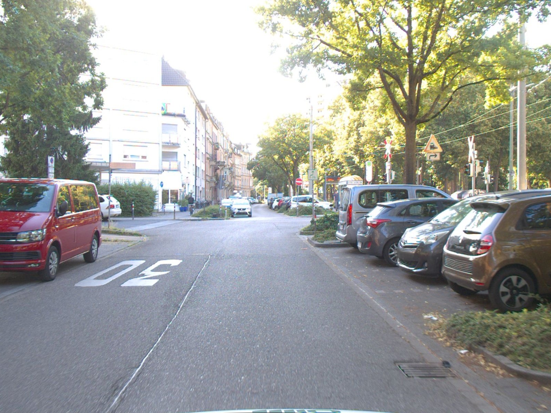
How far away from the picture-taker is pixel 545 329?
5.64 meters

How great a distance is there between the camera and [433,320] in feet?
23.8

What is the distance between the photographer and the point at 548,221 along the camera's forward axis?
26.4ft

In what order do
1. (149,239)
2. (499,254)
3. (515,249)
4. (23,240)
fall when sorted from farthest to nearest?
(149,239), (23,240), (499,254), (515,249)

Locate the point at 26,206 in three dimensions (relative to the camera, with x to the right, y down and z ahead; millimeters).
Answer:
(-4920, -1, 10888)

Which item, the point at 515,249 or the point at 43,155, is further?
the point at 43,155

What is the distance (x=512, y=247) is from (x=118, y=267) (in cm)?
852

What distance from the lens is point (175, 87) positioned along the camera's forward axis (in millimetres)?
68457

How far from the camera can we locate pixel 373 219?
1287cm

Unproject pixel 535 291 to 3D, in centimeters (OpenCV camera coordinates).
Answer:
(352, 110, 759)

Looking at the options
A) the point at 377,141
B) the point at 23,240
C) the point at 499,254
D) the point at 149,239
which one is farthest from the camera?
the point at 377,141

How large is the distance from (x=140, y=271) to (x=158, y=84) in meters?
48.3

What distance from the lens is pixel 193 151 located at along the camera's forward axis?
256 ft

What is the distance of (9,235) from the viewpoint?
33.1ft

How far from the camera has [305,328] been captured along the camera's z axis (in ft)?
22.5

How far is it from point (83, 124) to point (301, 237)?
23.7 metres

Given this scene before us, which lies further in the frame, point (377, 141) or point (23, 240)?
point (377, 141)

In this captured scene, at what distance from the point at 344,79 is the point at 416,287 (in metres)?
12.8

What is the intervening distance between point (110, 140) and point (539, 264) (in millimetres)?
51348

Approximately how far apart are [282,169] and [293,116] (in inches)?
490

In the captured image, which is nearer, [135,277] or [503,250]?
[503,250]

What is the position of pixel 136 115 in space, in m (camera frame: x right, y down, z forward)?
(-14.16, -8.86, 56.19)

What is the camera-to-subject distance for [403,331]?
6.80 meters
